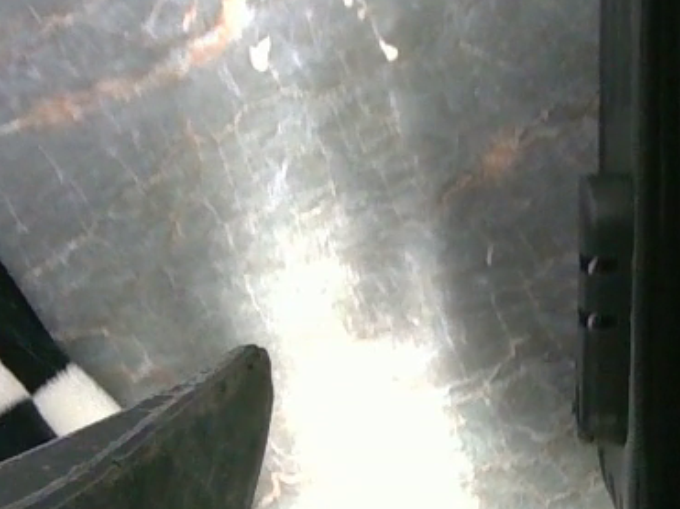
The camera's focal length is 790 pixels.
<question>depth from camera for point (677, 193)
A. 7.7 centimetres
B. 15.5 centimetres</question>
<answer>B</answer>
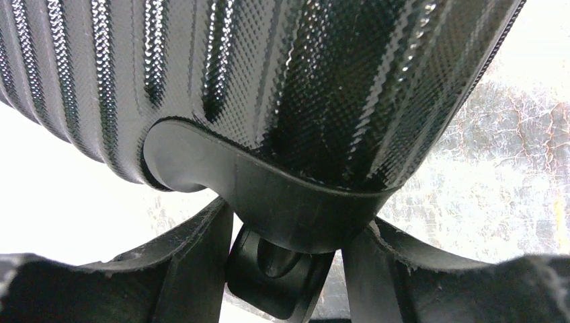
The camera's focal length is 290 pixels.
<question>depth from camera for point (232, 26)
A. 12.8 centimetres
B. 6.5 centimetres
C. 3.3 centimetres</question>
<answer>B</answer>
